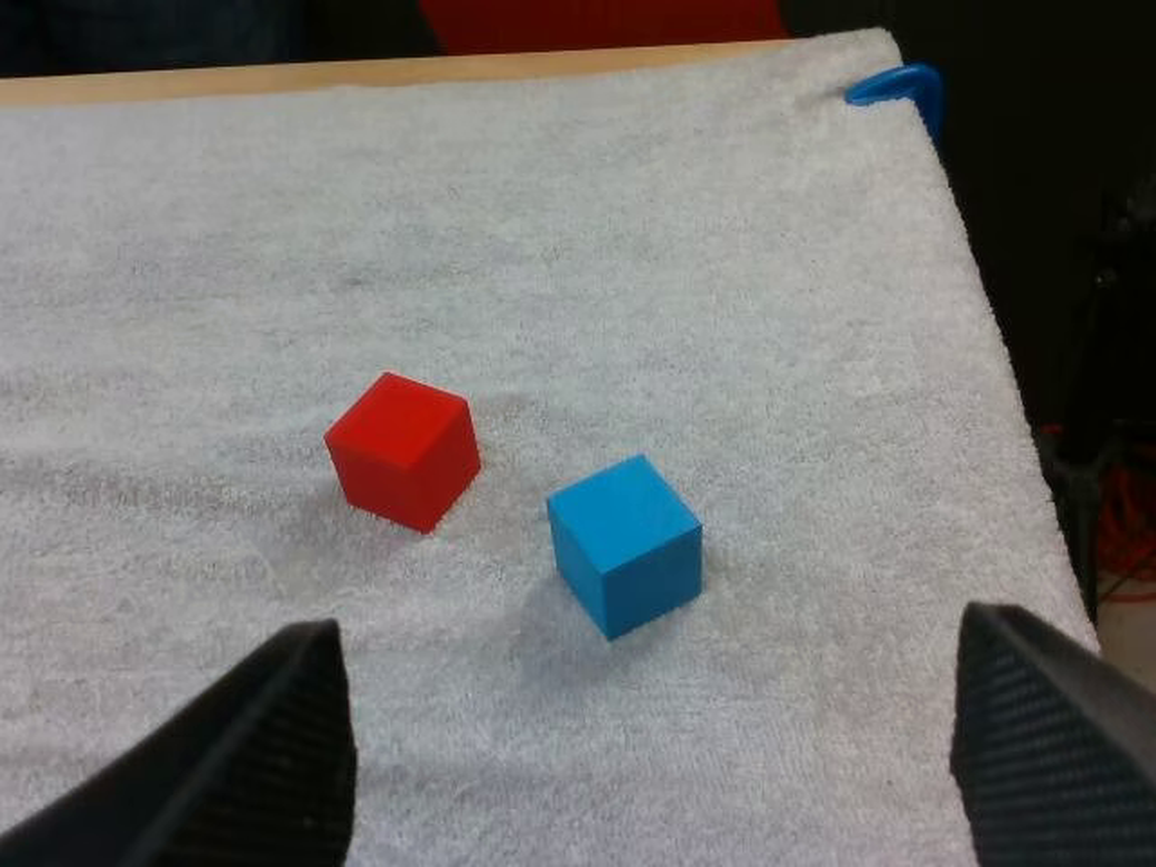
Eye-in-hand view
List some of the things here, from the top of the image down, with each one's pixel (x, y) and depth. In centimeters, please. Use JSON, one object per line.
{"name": "blue plastic clamp", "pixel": [922, 83], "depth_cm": 60.7}
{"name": "red cube", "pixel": [405, 450], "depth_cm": 39.3}
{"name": "blue cube", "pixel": [625, 544], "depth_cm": 35.0}

